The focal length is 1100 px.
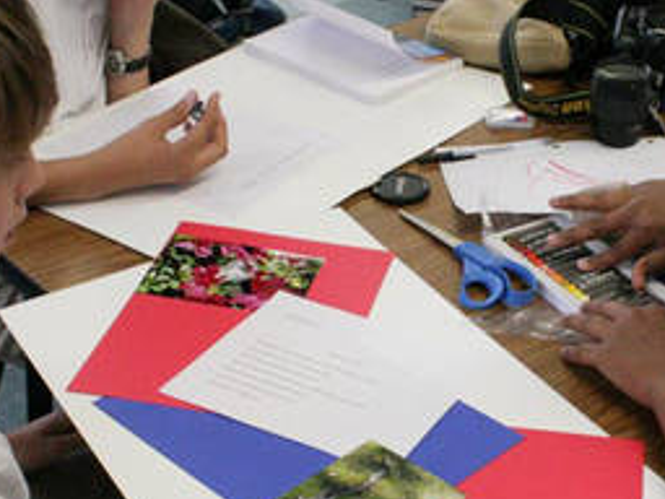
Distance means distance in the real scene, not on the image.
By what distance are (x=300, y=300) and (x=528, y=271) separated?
24cm

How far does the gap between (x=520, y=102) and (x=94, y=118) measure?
563 mm

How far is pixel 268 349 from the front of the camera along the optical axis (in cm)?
107

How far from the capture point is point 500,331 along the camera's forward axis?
3.56 ft

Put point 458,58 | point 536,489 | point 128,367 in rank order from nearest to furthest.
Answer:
point 536,489
point 128,367
point 458,58

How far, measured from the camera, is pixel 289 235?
4.11 ft

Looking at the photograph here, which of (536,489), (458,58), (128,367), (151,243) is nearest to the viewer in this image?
(536,489)

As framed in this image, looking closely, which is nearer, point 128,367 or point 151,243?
point 128,367

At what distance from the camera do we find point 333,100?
1.53 m

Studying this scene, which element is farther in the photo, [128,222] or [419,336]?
[128,222]

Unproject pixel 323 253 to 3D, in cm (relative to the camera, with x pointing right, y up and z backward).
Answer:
(-1, -1, -121)

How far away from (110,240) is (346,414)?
0.41m

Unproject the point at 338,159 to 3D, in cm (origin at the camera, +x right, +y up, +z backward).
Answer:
(1, 11, -139)

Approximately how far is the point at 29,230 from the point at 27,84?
1.49ft

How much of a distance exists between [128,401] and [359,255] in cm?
31

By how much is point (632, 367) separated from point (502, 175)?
41 centimetres

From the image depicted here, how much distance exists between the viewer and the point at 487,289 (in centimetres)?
114

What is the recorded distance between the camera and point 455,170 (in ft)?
4.41

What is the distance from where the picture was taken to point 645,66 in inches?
58.9

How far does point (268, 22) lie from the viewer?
2369mm

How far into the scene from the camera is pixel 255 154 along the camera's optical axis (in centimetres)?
141

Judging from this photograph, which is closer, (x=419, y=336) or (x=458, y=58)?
(x=419, y=336)

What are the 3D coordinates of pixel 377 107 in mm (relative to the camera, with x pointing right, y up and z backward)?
(64, 191, -1505)
